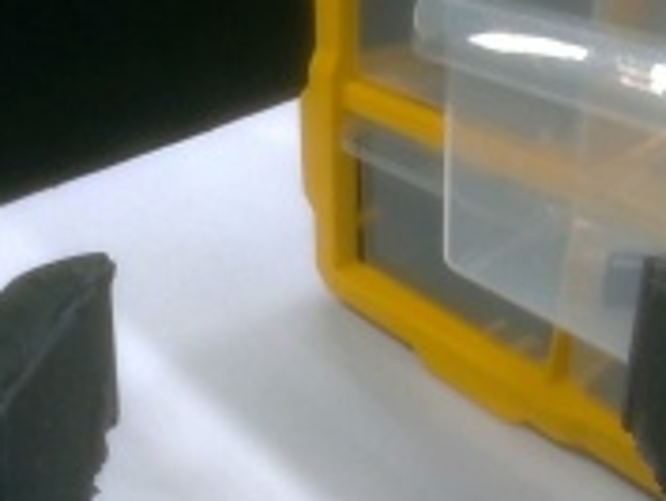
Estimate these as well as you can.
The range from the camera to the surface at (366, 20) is 34.4 centimeters.
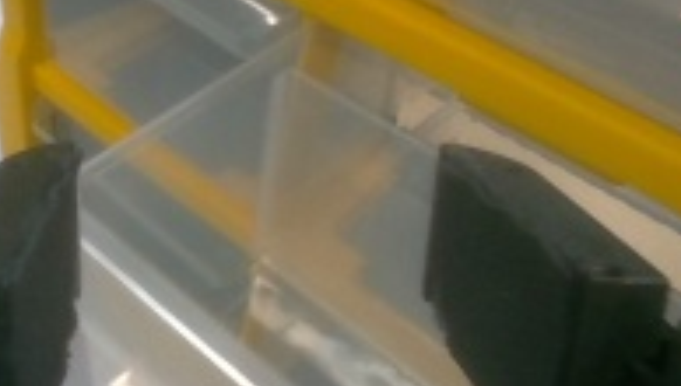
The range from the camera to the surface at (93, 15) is 25.8 centimeters.
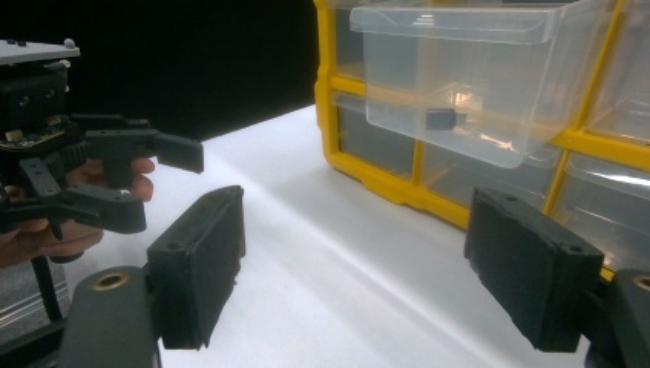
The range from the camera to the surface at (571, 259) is 6.5 centimeters.
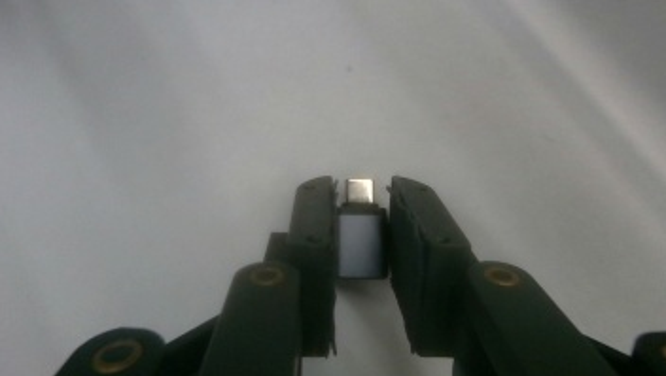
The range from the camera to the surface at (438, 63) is 13.2 centimeters.
